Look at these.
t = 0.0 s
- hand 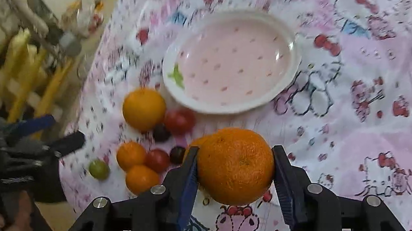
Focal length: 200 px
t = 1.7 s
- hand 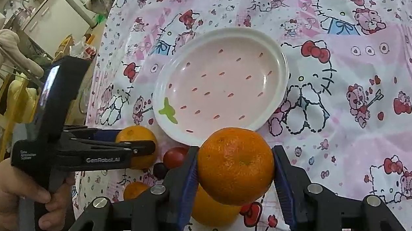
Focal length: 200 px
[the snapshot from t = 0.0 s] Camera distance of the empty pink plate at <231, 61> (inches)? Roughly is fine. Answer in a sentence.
The empty pink plate at <231, 61> is at a depth of 12 in.
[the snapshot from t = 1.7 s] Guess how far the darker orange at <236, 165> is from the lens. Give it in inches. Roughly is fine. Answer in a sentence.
Measured from the camera, the darker orange at <236, 165> is 4 in away.
